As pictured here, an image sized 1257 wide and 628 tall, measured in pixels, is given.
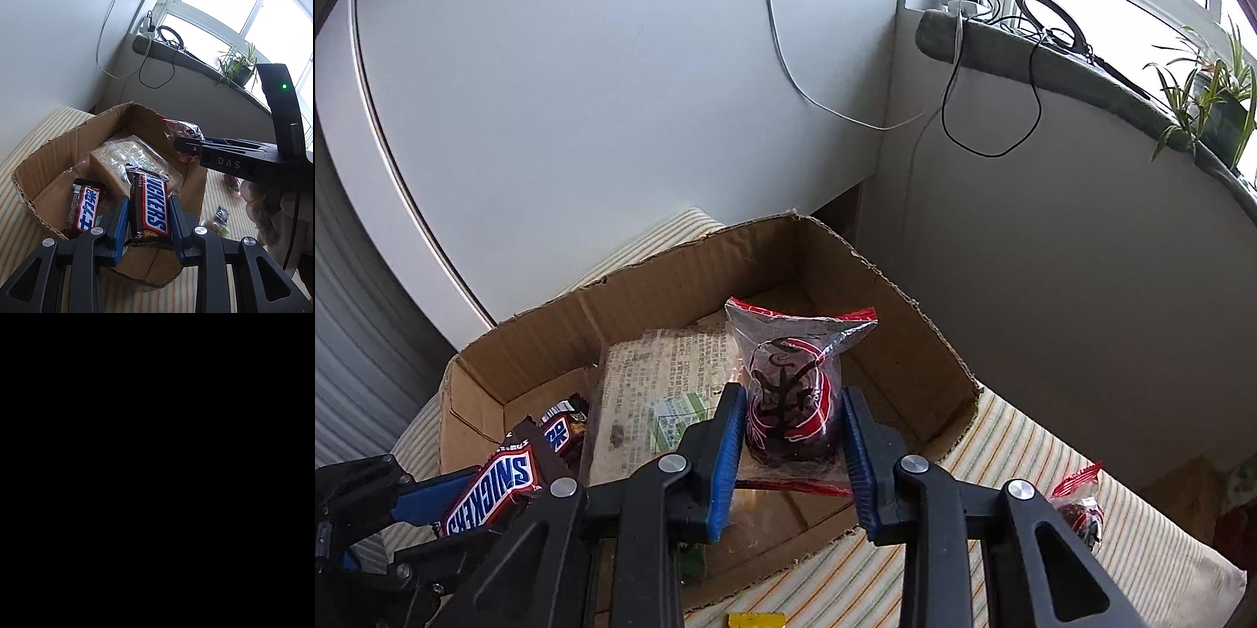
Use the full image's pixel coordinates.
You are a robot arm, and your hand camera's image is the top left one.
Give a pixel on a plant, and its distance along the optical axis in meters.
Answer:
(239, 65), 0.570 meters

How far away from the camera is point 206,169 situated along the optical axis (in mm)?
231

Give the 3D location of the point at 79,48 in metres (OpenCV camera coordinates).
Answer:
(-0.159, -0.232, 0.263)

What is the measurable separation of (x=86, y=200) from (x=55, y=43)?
0.24 metres

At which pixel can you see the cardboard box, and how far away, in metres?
(29,164), 0.123 metres

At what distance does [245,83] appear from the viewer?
63.0 cm

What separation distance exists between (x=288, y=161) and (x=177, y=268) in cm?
12.2

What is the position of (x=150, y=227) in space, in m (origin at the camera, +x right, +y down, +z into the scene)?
(-0.003, 0.043, 0.094)

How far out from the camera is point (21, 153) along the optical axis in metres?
0.19

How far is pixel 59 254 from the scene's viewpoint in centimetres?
5.8

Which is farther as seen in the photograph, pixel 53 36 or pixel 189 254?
pixel 53 36

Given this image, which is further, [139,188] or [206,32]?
[206,32]

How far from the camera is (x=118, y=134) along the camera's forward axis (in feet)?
1.01

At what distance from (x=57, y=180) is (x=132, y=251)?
0.415 feet

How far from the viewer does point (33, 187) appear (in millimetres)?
139

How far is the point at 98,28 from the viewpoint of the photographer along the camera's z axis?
284 millimetres

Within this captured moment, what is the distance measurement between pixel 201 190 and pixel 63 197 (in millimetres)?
171

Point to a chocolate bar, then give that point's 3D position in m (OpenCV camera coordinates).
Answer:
[151,210], at (-0.003, 0.035, 0.103)

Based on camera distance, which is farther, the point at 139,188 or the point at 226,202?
the point at 226,202

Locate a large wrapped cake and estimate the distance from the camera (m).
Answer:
[125,161], 0.207 m

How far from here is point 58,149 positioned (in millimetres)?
162
